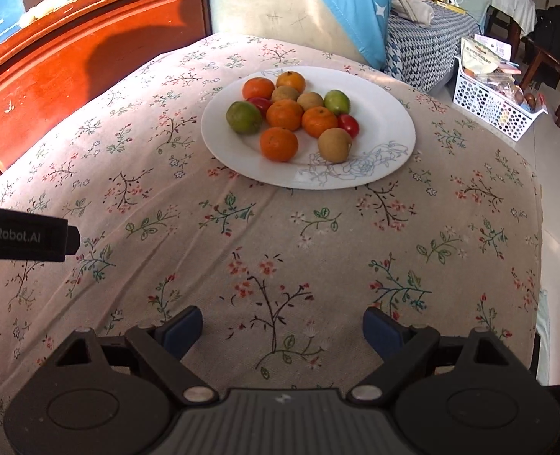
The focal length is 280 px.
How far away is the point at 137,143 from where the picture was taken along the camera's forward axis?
25.9cm

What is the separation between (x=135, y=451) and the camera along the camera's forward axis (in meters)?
0.034

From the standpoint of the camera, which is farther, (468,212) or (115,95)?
(115,95)

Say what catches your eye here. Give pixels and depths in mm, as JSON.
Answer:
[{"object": "pale cushion", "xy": [286, 20], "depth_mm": 358}, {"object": "bench", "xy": [324, 246], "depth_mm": 185}, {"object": "fruits", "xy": [297, 112], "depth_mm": 233}, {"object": "white plate", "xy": [385, 112], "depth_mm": 260}, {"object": "white perforated basket", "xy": [493, 104], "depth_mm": 821}]

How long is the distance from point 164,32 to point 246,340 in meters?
0.486

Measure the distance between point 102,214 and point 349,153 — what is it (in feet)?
0.701

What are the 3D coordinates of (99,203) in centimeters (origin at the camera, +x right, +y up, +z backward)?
(-15.7, 2.3, -21.2)

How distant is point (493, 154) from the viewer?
0.249 meters

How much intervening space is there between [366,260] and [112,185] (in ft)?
0.723

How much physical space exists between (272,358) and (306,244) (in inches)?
3.02

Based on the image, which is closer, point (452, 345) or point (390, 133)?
point (452, 345)

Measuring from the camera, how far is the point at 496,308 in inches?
6.07

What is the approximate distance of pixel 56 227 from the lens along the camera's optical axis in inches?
3.72

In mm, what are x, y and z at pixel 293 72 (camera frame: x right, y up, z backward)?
(14, 163, -268)

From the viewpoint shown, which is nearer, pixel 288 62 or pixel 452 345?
pixel 452 345

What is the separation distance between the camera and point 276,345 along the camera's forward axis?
0.480ft

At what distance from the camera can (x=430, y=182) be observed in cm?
22.3

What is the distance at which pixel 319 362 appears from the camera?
5.52 inches
